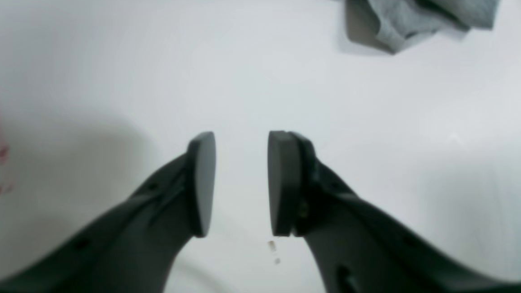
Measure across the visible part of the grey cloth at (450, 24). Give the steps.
Physical span ≈ 13.5 cm
Endpoints: (371, 24), (493, 24)
Span in the image = 493 - 371 = 122 px
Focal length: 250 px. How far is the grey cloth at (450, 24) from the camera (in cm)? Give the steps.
Distance = focal length · physical span / span in the image = 250 · 13.5 / 122 = 27.7 cm
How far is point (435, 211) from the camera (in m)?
0.255
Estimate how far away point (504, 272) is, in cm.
25.2
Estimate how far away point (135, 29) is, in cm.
28.2
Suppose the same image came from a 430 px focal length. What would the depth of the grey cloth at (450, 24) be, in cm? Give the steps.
Distance = focal length · physical span / span in the image = 430 · 13.5 / 122 = 47.6 cm
